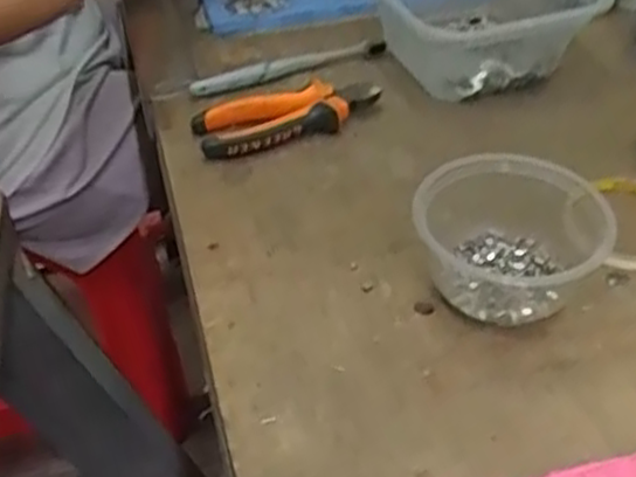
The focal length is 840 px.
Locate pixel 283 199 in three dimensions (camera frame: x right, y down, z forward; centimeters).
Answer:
(-2.5, -2.8, 60.4)

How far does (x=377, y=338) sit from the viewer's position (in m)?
0.519

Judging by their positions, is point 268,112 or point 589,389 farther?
point 268,112

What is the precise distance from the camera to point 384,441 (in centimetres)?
46.0

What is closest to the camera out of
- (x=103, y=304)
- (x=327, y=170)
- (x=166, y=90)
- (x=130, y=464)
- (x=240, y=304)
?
(x=240, y=304)

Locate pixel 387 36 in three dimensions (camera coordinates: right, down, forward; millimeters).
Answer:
(61, -178, 748)

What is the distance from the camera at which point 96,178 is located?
0.908 metres

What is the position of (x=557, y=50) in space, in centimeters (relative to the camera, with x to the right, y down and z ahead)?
(19.6, -15.4, 70.0)

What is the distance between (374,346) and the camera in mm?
513

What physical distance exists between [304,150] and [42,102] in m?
0.373

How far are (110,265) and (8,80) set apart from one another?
0.275m

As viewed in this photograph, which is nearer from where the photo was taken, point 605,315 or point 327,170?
point 605,315

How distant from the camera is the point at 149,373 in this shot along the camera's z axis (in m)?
1.208

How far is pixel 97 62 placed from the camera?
0.935m

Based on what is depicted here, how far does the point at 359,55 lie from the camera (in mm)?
751

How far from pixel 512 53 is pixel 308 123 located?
0.608ft

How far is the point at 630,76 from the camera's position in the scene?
0.709m

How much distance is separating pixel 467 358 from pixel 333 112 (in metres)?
0.240

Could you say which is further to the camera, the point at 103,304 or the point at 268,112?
the point at 103,304

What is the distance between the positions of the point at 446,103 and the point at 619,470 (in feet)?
1.161

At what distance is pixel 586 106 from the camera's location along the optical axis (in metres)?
0.690

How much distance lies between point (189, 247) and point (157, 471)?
1.630ft

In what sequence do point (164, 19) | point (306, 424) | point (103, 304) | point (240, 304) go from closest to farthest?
1. point (306, 424)
2. point (240, 304)
3. point (164, 19)
4. point (103, 304)
